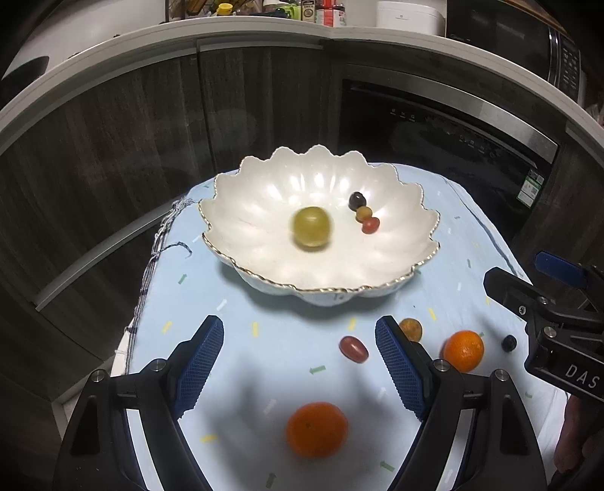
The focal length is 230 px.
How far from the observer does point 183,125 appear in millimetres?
375

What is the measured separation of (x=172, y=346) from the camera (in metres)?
0.20

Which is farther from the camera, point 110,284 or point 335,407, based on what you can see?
point 110,284

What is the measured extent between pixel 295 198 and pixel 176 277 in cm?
20.8

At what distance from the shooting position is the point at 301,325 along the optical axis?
8.74 inches

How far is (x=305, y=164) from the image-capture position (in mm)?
356

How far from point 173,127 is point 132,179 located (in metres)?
0.13

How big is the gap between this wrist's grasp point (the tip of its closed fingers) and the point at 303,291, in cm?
4.6

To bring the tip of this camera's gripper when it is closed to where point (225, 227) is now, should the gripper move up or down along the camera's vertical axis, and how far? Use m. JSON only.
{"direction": "up", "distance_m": 0.069}

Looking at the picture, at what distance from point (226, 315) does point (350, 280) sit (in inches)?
5.42

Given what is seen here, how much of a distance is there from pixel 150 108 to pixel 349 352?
49.7 centimetres

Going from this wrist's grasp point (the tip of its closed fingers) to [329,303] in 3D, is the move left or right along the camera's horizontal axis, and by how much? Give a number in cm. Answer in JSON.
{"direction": "right", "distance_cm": 2.8}

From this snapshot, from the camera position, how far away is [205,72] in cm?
32.6

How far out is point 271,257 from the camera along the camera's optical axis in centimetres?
27.3

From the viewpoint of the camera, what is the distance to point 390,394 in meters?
0.17

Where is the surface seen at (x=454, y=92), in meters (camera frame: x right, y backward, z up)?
(0.343, -0.325, 0.361)

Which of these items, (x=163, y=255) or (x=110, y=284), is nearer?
(x=163, y=255)

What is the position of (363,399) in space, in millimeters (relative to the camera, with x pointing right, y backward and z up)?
(57, -170, -124)

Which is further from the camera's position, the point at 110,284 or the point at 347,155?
the point at 110,284

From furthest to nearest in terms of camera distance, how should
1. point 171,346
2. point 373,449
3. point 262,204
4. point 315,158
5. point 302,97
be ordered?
point 302,97
point 315,158
point 262,204
point 171,346
point 373,449

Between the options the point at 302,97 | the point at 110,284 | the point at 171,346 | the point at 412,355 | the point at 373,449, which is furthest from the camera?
the point at 302,97

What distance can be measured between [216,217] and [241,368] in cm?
17.0

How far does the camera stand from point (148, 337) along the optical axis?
19.7cm

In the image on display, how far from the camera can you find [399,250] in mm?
266

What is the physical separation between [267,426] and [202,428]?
0.06 metres

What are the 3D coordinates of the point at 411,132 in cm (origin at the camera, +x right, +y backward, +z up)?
(28.6, -47.7, 31.5)

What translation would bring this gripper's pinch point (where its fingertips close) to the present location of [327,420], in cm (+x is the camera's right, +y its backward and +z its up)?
(2.0, -0.1, -7.9)
